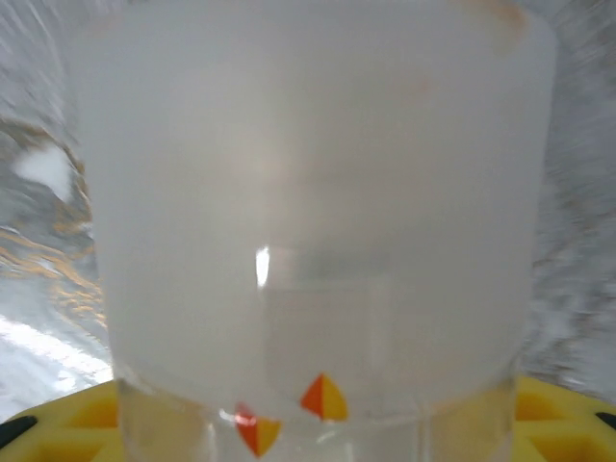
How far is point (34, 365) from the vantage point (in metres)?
0.148

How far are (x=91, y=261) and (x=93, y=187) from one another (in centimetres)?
2.9

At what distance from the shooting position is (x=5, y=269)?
144 mm

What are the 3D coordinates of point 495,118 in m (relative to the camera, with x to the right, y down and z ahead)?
(0.082, -0.050, 0.165)

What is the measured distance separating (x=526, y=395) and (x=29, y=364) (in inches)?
6.78

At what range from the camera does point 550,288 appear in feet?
0.582

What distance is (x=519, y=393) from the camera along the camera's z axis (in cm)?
6.8

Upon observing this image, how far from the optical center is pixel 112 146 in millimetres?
144

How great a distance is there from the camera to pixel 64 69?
0.463 ft

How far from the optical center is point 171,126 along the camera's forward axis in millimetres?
143

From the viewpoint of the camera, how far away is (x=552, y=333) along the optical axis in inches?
7.08

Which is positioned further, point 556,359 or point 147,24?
point 556,359

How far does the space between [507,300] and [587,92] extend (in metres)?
0.103

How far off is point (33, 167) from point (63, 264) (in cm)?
3.8

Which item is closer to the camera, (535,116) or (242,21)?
(242,21)

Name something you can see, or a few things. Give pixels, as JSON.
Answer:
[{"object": "clear bottle", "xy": [308, 212]}]

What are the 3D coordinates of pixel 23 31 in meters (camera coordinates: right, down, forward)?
(-0.106, -0.074, 0.138)

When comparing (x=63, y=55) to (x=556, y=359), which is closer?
(x=63, y=55)
